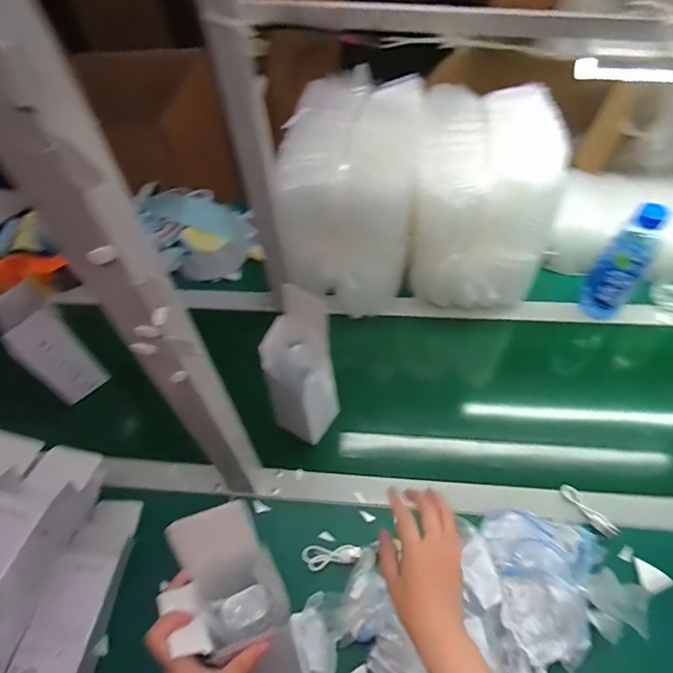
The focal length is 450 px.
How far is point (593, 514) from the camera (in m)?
0.597
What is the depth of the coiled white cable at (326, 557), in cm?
59.4
